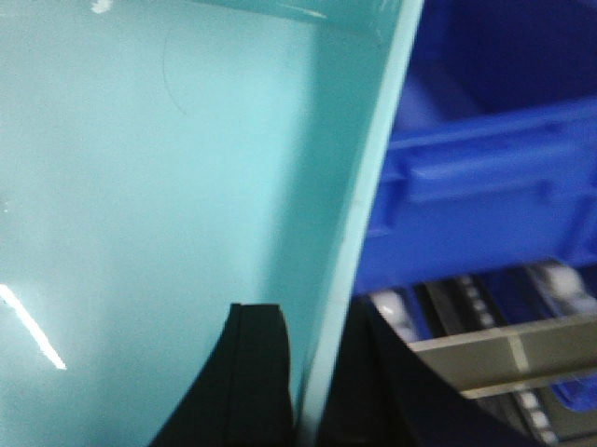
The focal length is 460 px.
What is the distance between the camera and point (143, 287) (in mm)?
180

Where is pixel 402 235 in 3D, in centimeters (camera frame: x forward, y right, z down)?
(34.3, 7.8, 2.0)

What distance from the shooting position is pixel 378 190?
0.30m

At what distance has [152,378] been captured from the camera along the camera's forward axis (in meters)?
0.17

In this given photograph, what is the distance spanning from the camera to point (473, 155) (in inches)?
11.38

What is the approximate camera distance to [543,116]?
291 mm

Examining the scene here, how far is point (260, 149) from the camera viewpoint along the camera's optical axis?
19.1 cm

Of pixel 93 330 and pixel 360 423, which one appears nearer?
pixel 360 423

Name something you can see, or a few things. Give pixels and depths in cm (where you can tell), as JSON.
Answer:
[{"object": "bin", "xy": [141, 186], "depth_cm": 18.7}, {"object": "steel rail", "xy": [508, 358]}, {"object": "blue crate", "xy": [485, 186], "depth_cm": 29.6}]

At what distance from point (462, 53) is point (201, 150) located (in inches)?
20.90

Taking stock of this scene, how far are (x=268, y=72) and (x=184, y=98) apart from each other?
3.7 centimetres

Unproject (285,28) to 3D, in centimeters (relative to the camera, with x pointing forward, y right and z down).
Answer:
(20.4, -0.5, -7.9)

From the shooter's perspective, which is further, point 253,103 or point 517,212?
point 517,212

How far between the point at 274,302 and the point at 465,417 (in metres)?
0.11

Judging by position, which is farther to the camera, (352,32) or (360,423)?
(352,32)

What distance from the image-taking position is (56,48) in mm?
198

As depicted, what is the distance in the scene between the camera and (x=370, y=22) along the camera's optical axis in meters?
0.20

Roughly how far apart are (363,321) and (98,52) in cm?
16.6
